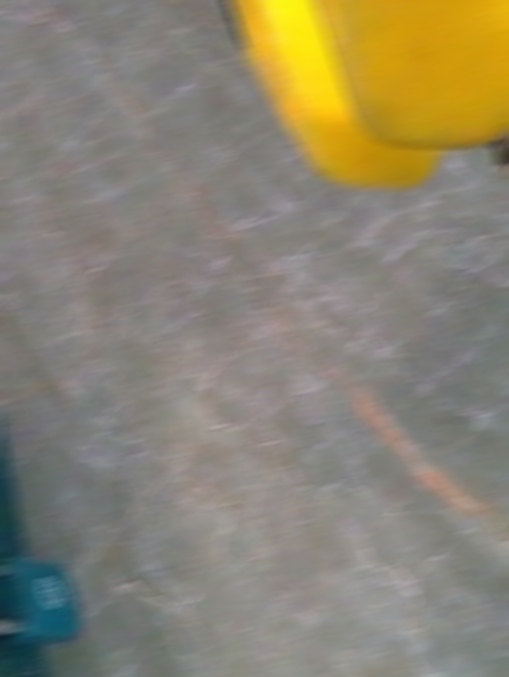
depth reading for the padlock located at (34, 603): 23.2 centimetres.
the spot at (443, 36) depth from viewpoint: 6.8 centimetres.
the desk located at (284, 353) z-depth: 26.9 centimetres.
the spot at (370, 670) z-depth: 22.1 centimetres.
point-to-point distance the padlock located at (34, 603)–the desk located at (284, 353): 11.0 centimetres.
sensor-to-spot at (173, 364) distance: 27.8 centimetres.
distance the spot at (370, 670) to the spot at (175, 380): 11.5 centimetres.
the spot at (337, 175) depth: 10.0 centimetres.
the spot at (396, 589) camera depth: 22.8 centimetres.
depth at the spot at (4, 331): 30.2 centimetres.
